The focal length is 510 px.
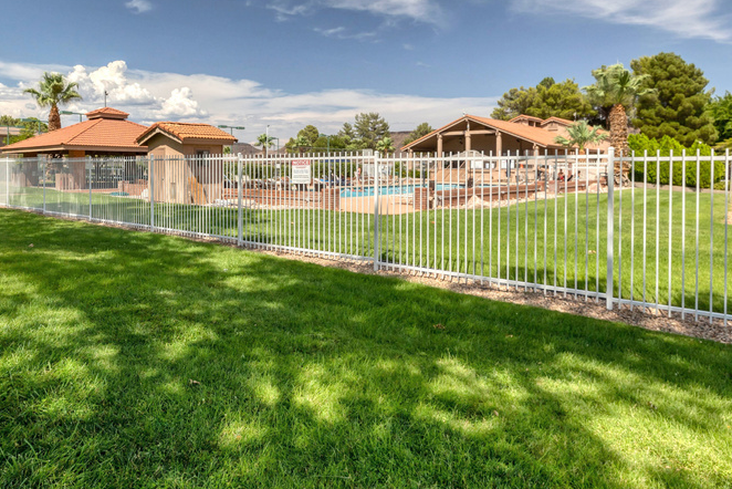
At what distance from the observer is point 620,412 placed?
3862 mm

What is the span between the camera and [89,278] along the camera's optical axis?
690cm

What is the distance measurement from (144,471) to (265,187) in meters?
8.51

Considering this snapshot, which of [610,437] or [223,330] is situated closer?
[610,437]

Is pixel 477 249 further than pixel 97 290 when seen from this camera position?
Yes

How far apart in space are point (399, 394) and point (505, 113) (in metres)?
75.3

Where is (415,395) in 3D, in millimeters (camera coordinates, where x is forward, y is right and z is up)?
(3881, 332, -1085)

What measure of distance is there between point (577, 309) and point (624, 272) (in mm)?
2689

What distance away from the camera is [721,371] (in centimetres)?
478

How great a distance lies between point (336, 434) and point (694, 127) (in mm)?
59478

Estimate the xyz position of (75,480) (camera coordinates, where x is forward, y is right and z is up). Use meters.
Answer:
(2.64, -1.55, -1.25)

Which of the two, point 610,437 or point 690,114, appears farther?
point 690,114

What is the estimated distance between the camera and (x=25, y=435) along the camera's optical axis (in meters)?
3.01

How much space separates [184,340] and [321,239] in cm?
567

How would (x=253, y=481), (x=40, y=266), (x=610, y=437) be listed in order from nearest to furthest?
1. (x=253, y=481)
2. (x=610, y=437)
3. (x=40, y=266)

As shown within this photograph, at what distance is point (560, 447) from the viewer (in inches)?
131

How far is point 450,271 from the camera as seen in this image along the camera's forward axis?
322 inches

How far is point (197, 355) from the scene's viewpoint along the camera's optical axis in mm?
4360

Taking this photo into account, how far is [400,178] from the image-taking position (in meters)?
8.95

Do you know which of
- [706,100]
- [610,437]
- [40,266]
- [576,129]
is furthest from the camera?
[706,100]

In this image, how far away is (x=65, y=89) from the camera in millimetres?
34858

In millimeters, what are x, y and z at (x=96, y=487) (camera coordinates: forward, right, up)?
(2599, -1403, -1253)

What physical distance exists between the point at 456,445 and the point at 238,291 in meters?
4.11
